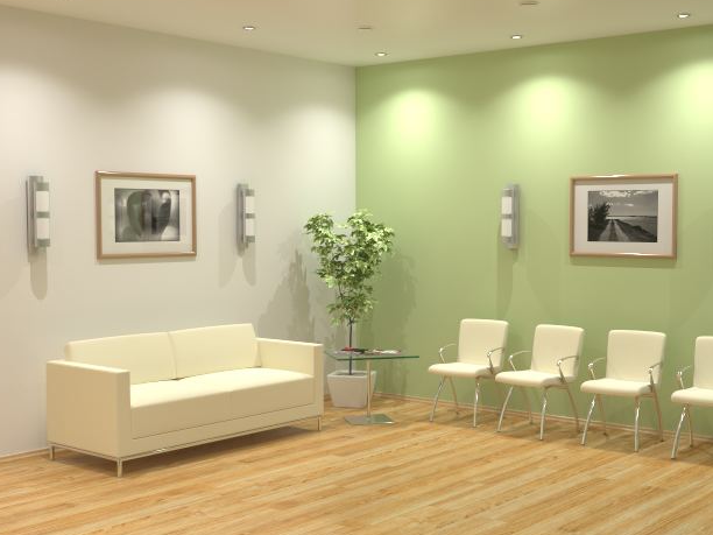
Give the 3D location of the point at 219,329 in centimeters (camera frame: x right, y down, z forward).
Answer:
(-116, 53, 889)

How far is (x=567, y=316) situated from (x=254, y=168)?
3.15 m

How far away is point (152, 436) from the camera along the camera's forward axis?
7.49 meters

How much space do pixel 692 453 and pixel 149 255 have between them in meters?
4.65

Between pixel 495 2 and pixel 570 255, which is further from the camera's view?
pixel 570 255

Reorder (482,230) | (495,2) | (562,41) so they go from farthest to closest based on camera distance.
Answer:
(482,230), (562,41), (495,2)

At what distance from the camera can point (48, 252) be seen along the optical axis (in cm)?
802

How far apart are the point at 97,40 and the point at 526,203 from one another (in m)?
3.89

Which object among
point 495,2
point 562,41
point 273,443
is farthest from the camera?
point 562,41

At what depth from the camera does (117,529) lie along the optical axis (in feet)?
19.9

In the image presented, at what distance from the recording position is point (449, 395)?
9930 millimetres

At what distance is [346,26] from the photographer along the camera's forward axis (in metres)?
8.36

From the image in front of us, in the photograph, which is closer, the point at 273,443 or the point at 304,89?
the point at 273,443

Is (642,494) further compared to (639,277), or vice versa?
(639,277)

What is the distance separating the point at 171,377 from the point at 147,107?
2228 mm

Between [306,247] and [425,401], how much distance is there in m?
1.90

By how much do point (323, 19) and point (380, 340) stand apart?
362cm

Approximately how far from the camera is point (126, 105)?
8.52 m

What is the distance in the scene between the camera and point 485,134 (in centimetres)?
954

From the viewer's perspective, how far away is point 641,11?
7607 millimetres

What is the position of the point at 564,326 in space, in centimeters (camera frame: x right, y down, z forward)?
(180, 51, 884)

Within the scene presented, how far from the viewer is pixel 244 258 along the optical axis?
9.51 m

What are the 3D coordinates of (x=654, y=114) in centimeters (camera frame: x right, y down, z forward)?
(246, -126, 842)
